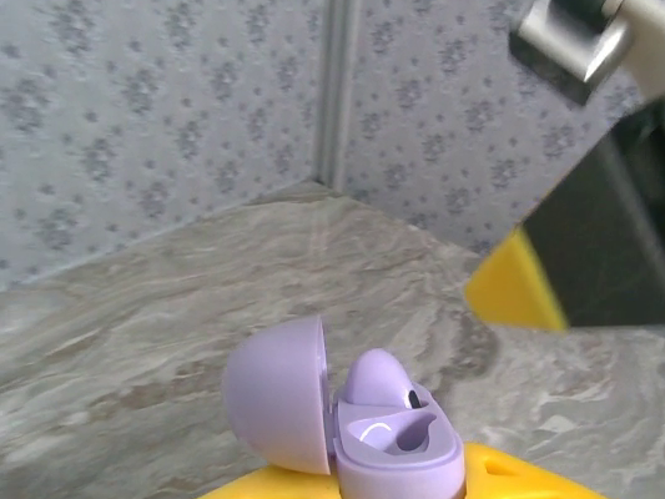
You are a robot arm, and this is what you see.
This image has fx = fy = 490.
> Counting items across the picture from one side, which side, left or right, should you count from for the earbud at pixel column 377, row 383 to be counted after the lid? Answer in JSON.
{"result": "left"}
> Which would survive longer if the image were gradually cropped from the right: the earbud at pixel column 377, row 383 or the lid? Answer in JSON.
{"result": "the lid"}
